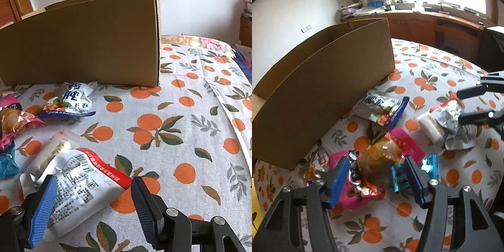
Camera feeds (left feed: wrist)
[INFO] further back: the white pouch at column 82, row 184 or the cardboard box at column 76, row 45: The cardboard box
[INFO] further back: the surface at column 55, row 71 or the surface at column 83, row 26: The surface at column 55, row 71
[INFO] further back: the surface at column 171, row 228 or the bed at column 193, row 123: The bed at column 193, row 123
[INFO] further back: the surface at column 57, row 136 or the surface at column 58, row 233: The surface at column 57, row 136
[INFO] further back: the surface at column 23, row 208 or the surface at column 224, row 156: The surface at column 224, row 156
